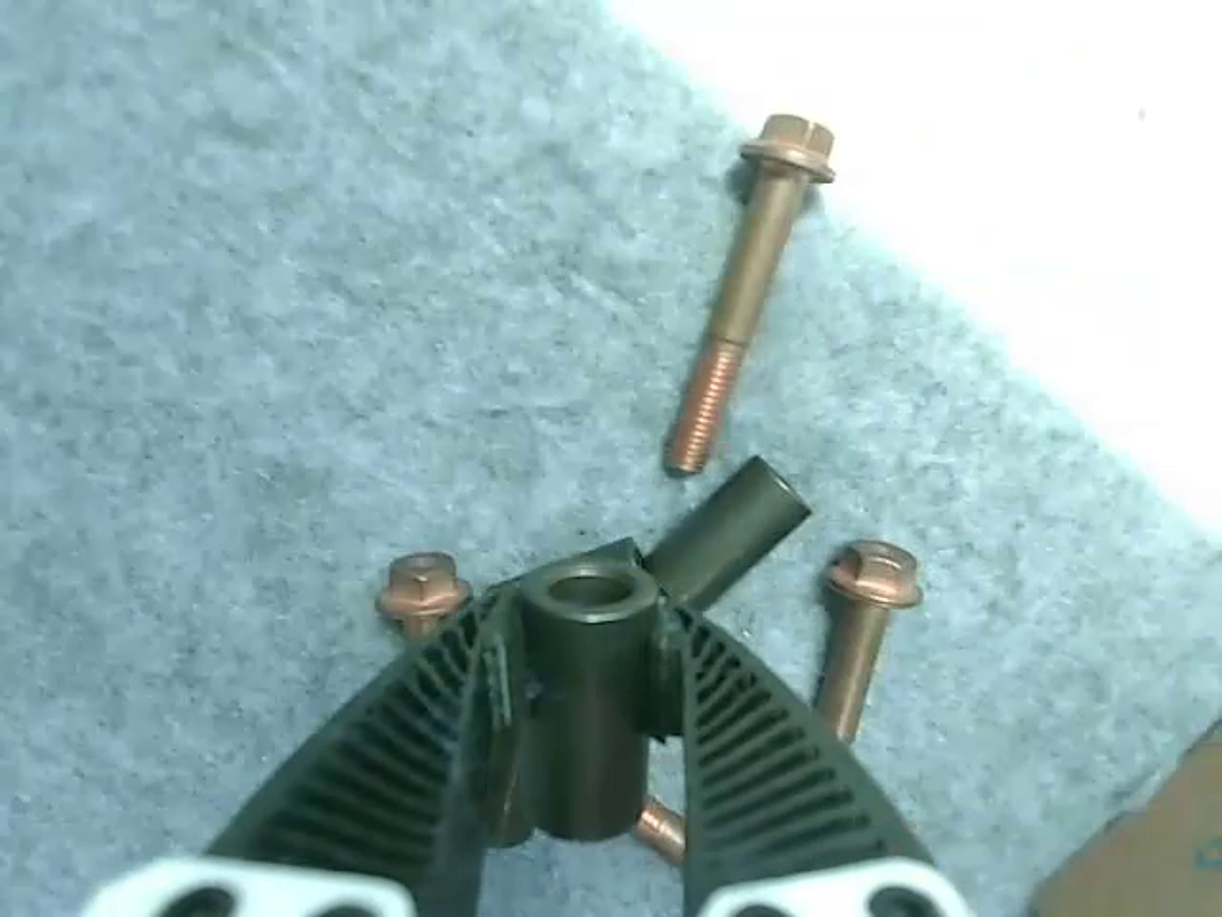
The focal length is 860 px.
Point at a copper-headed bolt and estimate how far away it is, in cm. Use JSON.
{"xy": [426, 591], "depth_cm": 18.0}
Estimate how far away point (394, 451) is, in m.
0.190
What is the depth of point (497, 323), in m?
0.186
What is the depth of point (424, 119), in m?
0.180
